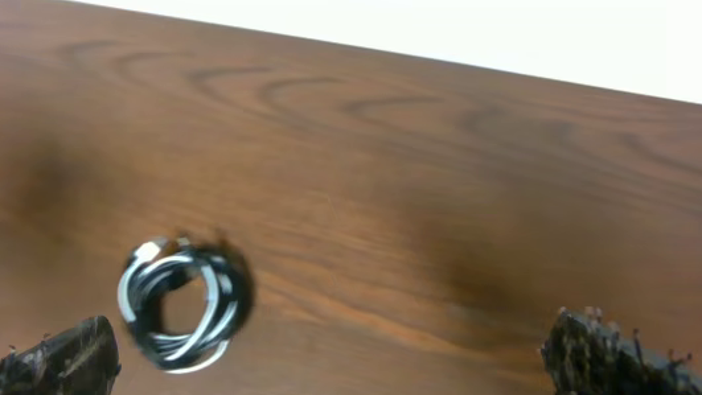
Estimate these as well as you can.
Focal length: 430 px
Which of these two is further from the camera: the spot at (49,73), the spot at (435,217)? Tell me briefly.
The spot at (49,73), by depth.
Depth estimate for the spot at (195,315), please. A rough figure will do. Tell me briefly.
38 centimeters from the camera.
Quick one: depth of the spot at (397,190)? A rough figure will do. Tell me briefly.
The camera is 44 centimeters from the spot at (397,190).
Tell me the distance from the camera to the spot at (620,35). A rough figure will do. Tell me briefly.
45 centimeters.
Please compute the straight-line distance between the spot at (62,167) and the spot at (435,217). A rough figure will do. Tell me briefly.
The distance is about 41 centimeters.
Work out how far the spot at (79,201) is from the camera's viewpoint. A rough figure will do. Tell me briefly.
The camera is 44 centimeters from the spot at (79,201).
What's the camera's distance to the spot at (62,167)? A rough figure will do. Tell me briefly.
The depth is 46 centimeters.
